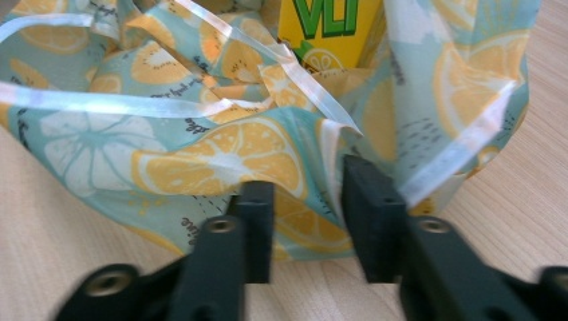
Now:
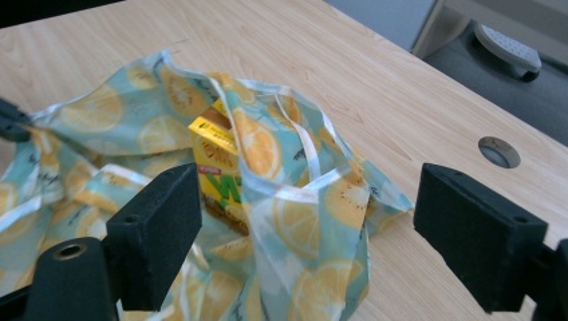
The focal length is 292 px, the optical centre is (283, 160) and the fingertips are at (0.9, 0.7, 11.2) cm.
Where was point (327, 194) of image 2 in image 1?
out of view
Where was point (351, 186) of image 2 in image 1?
out of view
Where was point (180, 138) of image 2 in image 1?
out of view
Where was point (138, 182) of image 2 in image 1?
[201, 16]
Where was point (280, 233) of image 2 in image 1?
out of view
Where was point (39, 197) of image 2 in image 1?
[91, 17]
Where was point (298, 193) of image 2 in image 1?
out of view
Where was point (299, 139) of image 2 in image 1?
out of view
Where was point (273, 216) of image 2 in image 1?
out of view
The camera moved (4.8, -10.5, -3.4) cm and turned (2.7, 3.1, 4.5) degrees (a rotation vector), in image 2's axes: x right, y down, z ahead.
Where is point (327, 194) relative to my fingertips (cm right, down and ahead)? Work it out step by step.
Match in image 1: out of view, so can't triangulate
Depth ≈ 16.3 cm
Right of the camera = (x − centre x) × depth ÷ focal length = (327 − 283) × 16.3 ÷ 292 = 2.5 cm
Down from the camera = (y − centre y) × depth ÷ focal length = (194 − 160) × 16.3 ÷ 292 = 1.9 cm
From the fingertips = (right, down, depth) − fingertips = (2.5, 1.9, 16.3) − (0.9, 0.7, 11.2) = (1.6, 1.2, 5.1) cm
Is that point where the fingertips would close? no
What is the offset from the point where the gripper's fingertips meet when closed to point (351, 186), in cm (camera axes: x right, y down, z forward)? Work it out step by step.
Match in image 1: out of view, so can't triangulate
Depth ≈ 17.0 cm
Right of the camera = (x − centre x) × depth ÷ focal length = (351 − 283) × 17.0 ÷ 292 = 4.0 cm
Down from the camera = (y − centre y) × depth ÷ focal length = (186 − 160) × 17.0 ÷ 292 = 1.5 cm
From the fingertips = (right, down, depth) − fingertips = (4.0, 1.5, 17.0) − (0.9, 0.7, 11.2) = (3.1, 0.8, 5.8) cm
Is that point where the fingertips would close? no
